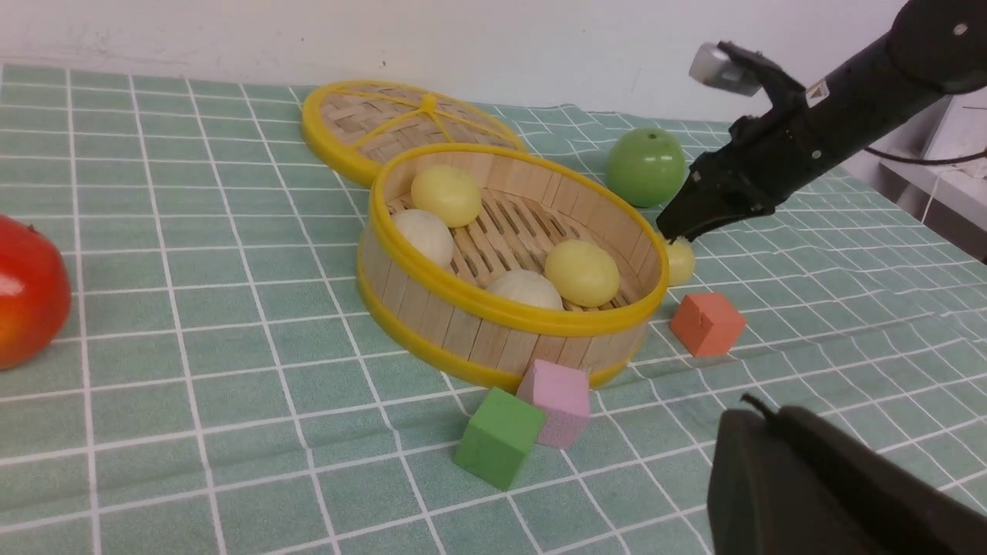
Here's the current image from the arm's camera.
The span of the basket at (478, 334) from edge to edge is 19.1 centimeters.
